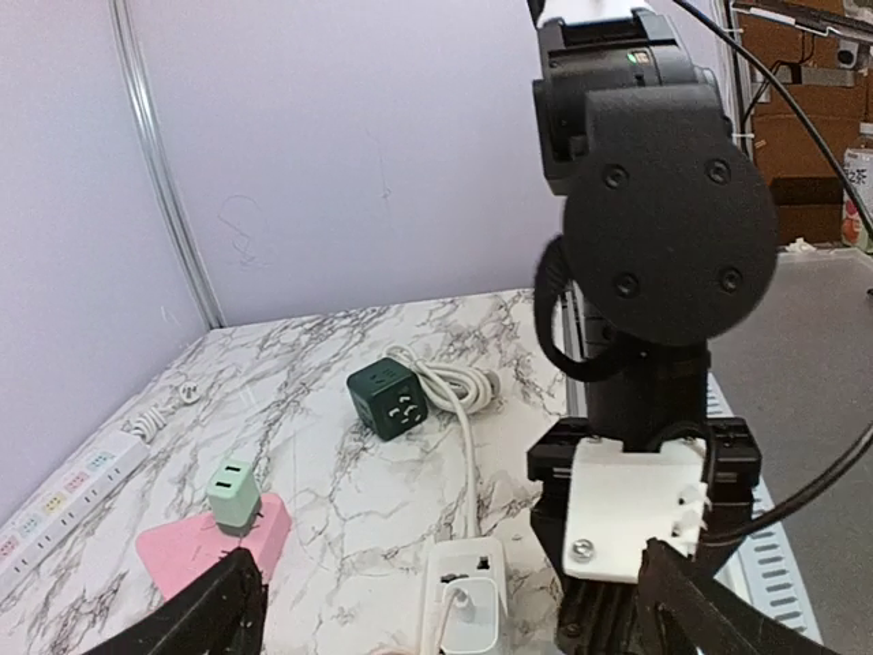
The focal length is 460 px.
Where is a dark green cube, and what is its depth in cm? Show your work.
Position in the image: (386, 392)
Edges: (372, 365), (404, 430)
Apparent size = sqrt((404 - 372)**2 + (430 - 365)**2) = 72 px
True size ~ 7.2 cm
Depth = focal length * true size / apparent size = 460 * 7.2 / 72 = 46.0 cm
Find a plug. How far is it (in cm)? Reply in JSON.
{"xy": [232, 491], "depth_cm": 29.4}
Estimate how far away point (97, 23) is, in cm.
57.0
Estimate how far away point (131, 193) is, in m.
0.706
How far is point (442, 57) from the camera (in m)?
0.610
